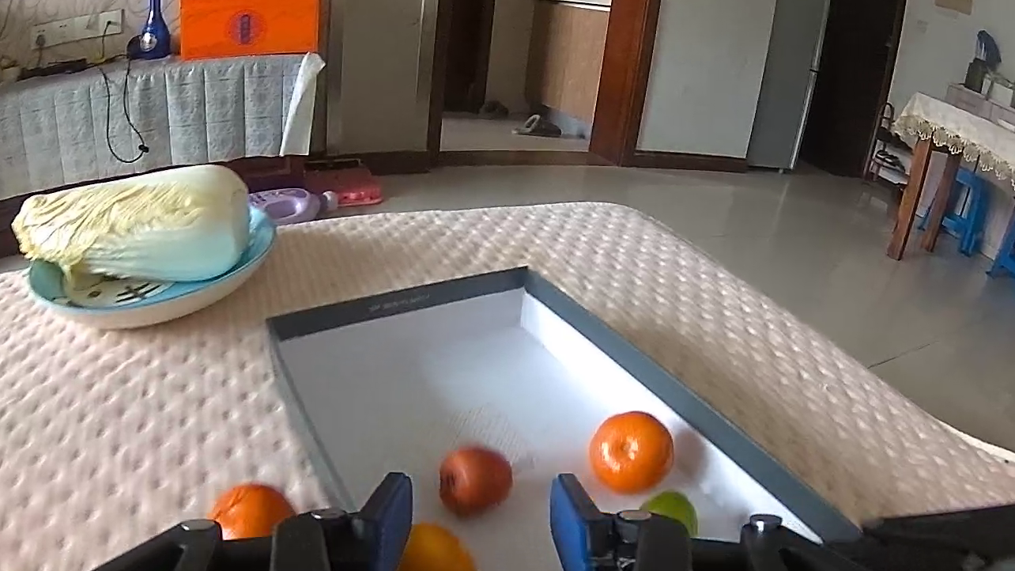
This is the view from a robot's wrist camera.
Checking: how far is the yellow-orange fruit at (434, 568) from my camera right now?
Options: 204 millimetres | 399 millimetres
204 millimetres
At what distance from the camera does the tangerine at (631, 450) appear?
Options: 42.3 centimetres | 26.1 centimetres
26.1 centimetres
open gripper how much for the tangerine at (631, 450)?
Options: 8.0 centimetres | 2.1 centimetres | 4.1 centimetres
4.1 centimetres
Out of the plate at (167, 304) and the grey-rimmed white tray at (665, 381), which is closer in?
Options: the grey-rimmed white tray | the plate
the grey-rimmed white tray
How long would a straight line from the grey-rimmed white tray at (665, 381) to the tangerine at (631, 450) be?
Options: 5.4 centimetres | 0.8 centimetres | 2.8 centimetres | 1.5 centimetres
5.4 centimetres
